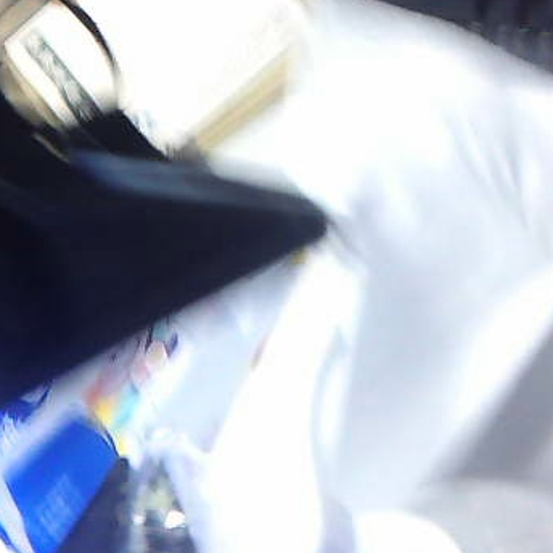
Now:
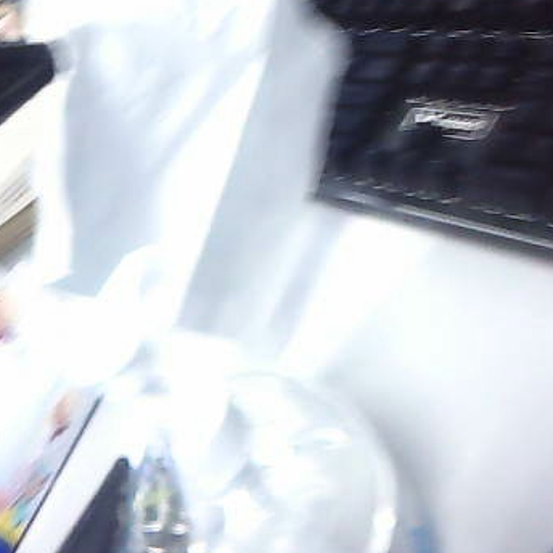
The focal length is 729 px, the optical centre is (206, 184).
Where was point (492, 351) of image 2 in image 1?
out of view
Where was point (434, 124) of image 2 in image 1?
out of view
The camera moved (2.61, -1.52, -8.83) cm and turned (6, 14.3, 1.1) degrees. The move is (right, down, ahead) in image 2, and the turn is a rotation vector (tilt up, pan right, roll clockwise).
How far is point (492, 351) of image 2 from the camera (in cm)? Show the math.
Same point in image 1: out of view, so can't triangulate
Estimated depth: about 31.4 cm
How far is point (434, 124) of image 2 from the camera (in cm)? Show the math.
Same point in image 1: out of view, so can't triangulate
Estimated depth: about 36.7 cm
